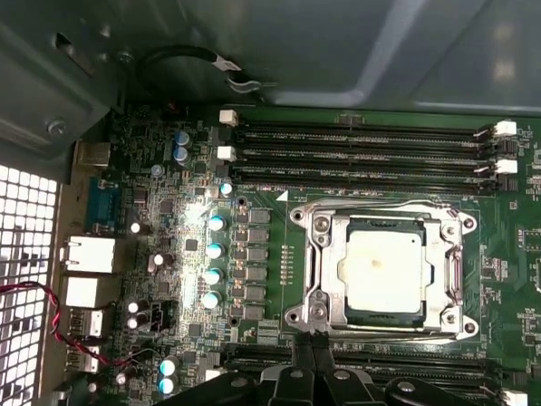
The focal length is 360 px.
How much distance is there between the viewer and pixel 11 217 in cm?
14.3

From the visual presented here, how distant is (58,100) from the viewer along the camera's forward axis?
0.438 ft

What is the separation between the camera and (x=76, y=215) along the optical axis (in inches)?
7.23

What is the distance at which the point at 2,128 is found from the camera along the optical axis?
0.127 m

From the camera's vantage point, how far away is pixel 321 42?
153mm

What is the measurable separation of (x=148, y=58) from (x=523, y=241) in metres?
0.214

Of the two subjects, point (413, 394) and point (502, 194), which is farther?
point (502, 194)

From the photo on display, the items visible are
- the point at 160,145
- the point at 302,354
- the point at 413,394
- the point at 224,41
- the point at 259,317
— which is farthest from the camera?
the point at 160,145

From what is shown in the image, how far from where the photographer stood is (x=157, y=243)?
0.202m

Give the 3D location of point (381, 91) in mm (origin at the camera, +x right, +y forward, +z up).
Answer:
(58, 188, 59)

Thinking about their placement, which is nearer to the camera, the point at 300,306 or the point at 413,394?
the point at 413,394

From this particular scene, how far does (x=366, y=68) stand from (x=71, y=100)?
0.425 ft

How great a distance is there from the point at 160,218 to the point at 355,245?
4.31 inches

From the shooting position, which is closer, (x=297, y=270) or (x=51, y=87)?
(x=51, y=87)

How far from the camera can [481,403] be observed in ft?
0.598

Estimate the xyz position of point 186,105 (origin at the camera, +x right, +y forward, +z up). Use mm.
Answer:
(-50, 212, 58)

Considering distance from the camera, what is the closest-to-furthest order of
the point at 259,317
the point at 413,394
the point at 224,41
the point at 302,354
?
the point at 413,394
the point at 302,354
the point at 224,41
the point at 259,317

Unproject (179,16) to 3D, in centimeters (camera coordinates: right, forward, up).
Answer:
(-3.5, 13.8, 7.2)

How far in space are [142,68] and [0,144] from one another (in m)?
0.064

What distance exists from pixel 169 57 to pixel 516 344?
22.6 cm

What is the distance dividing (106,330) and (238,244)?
8.4 centimetres

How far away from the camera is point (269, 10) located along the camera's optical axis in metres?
0.135

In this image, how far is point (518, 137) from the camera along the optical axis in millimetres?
204
